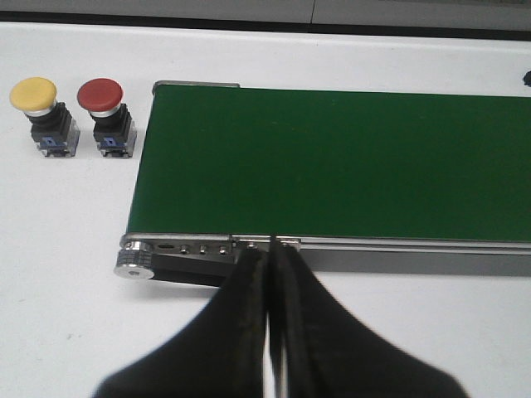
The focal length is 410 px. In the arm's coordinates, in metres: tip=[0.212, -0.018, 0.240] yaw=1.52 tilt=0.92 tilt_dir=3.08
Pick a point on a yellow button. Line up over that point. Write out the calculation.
Yellow button: at (34, 94)
Where the gripper would land: (247, 388)
Error right in the image ≈ -0.194 m
Error up in the image ≈ 0.217 m
Image right, in the arm's axes = (cos(yaw), sin(yaw)) = (cos(1.52), sin(1.52)) = (0.051, 0.999)
Image up, in the arm's axes = (-sin(yaw), cos(yaw)) = (-0.999, 0.051)
Move = error right × image right + error up × image up = -0.194 × (0.051, 0.999) + 0.217 × (-0.999, 0.051) = (-0.227, -0.183) m
Goal = tip + move = (0.212, -0.018) + (-0.227, -0.183) = (-0.015, -0.201) m
Distance to move = √((-0.227)² + (-0.183)²) = 0.292 m
Lined up before moving (within 0.02 m)? 0.292 ≥ 0.02, so no
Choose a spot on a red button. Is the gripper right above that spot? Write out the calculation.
Red button: at (100, 94)
Where the gripper would land: (247, 388)
Error right in the image ≈ -0.138 m
Error up in the image ≈ 0.221 m
Image right, in the arm's axes = (cos(yaw), sin(yaw)) = (cos(1.52), sin(1.52)) = (0.051, 0.999)
Image up, in the arm's axes = (-sin(yaw), cos(yaw)) = (-0.999, 0.051)
Move = error right × image right + error up × image up = -0.138 × (0.051, 0.999) + 0.221 × (-0.999, 0.051) = (-0.228, -0.127) m
Goal = tip + move = (0.212, -0.018) + (-0.228, -0.127) = (-0.016, -0.145) m
Distance to move = √((-0.228)² + (-0.127)²) = 0.261 m
Lined up (within 0.02 m)? 0.261 ≥ 0.02, so no
